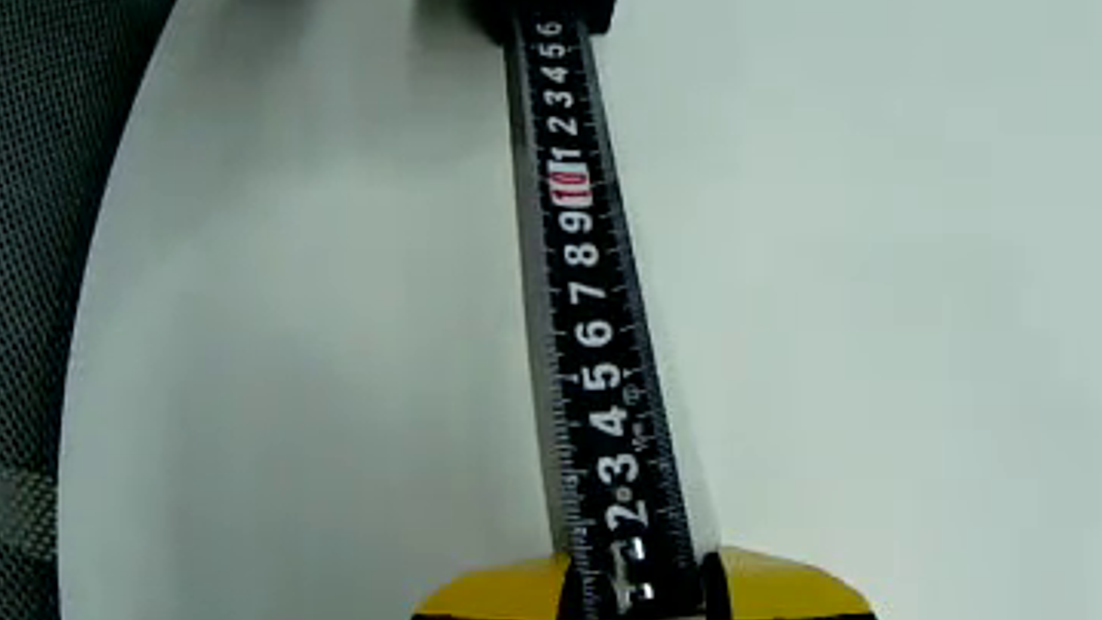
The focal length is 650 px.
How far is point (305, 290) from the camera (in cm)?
15.8
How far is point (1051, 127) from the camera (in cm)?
18.5
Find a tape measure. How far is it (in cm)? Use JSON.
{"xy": [603, 418], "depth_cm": 12.7}
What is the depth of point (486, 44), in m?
0.200
